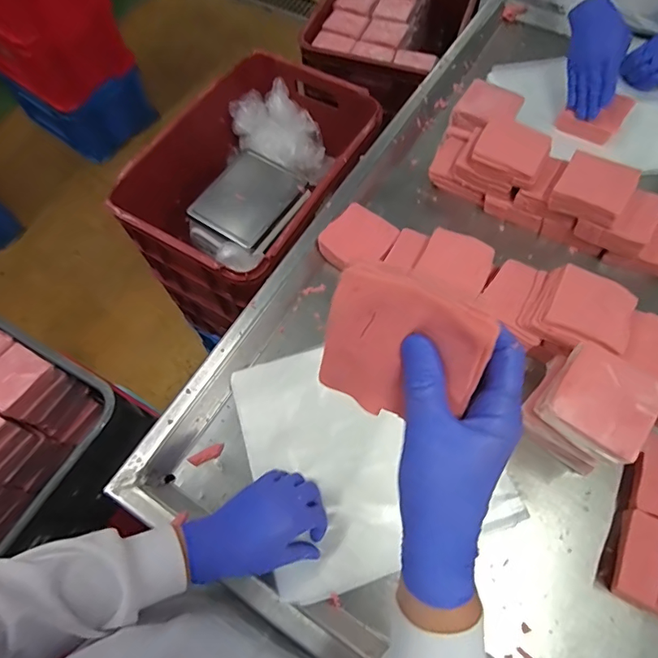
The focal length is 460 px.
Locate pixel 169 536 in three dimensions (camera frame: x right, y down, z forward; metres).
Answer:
(-0.153, 0.199, 0.437)

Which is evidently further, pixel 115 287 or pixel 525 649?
pixel 115 287

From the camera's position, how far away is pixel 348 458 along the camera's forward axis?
57.1 centimetres

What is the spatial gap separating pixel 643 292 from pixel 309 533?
582 millimetres

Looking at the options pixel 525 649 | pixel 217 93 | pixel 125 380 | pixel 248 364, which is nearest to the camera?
pixel 525 649

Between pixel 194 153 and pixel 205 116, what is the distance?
3.23 inches

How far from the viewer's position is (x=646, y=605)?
464mm

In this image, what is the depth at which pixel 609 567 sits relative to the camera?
49.9 cm

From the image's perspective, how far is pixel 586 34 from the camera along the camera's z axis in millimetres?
723

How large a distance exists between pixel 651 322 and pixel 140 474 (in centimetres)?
65.1

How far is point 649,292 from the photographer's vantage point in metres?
0.668

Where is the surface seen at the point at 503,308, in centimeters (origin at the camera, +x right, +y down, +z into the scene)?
(22.1, -2.6, 58.0)

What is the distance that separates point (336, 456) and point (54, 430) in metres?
0.547

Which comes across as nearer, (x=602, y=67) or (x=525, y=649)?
(x=525, y=649)

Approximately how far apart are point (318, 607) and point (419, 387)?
0.362 meters

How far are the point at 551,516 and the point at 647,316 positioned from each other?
0.895 ft

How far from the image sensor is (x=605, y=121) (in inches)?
30.15

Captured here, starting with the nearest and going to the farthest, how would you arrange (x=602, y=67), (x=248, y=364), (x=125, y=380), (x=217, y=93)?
(x=248, y=364), (x=602, y=67), (x=217, y=93), (x=125, y=380)

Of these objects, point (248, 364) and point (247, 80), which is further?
point (247, 80)

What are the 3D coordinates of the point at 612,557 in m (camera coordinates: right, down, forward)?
(0.313, 0.252, 0.504)

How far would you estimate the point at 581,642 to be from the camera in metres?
0.476

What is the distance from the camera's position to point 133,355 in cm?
165.3

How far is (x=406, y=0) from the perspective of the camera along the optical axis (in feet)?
3.781
